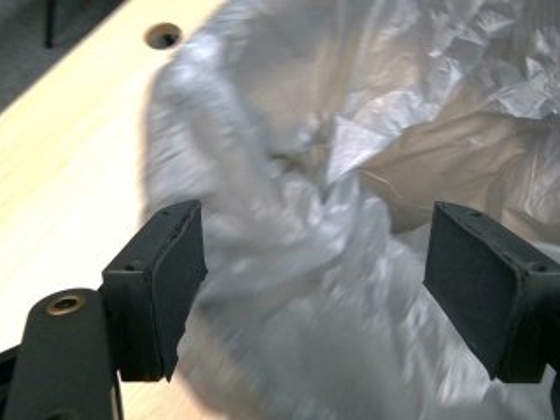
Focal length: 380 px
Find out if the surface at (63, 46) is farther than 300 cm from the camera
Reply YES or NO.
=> NO
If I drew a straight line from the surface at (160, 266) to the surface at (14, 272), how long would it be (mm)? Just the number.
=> 402
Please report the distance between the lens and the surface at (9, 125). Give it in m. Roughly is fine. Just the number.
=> 0.46
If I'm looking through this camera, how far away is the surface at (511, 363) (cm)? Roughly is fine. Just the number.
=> 7
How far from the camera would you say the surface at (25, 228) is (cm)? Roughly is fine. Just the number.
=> 41
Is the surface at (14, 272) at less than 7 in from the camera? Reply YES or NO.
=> NO
